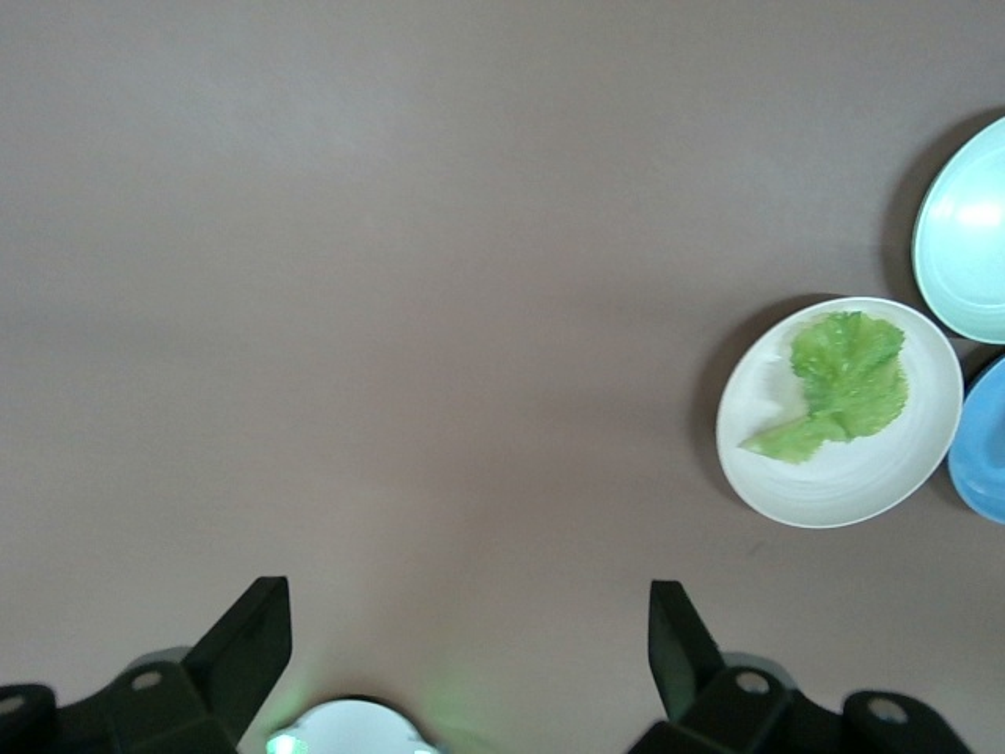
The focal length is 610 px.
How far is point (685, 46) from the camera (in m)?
0.487
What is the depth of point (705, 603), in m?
0.644
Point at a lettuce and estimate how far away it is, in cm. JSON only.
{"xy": [845, 362], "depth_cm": 54.5}
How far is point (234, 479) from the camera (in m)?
0.592
